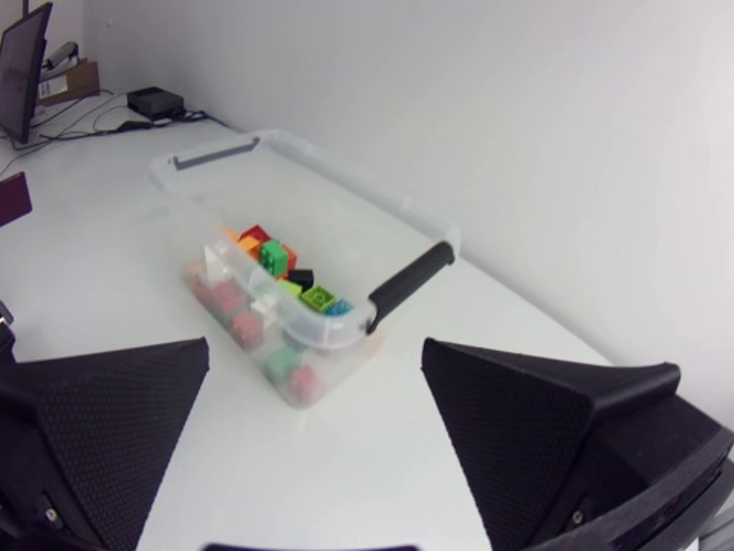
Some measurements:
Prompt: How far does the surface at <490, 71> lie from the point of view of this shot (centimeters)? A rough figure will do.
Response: Close to 44 centimeters.

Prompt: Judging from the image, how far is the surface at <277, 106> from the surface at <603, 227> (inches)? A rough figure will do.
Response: It's about 28 inches.

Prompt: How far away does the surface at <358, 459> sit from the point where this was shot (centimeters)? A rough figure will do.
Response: That's 31 centimeters.

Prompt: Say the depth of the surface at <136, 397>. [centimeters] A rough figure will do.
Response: The surface at <136, 397> sits about 6 centimeters away.

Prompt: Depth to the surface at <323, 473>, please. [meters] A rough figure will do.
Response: 0.29 meters.

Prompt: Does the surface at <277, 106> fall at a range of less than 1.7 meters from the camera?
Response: Yep.

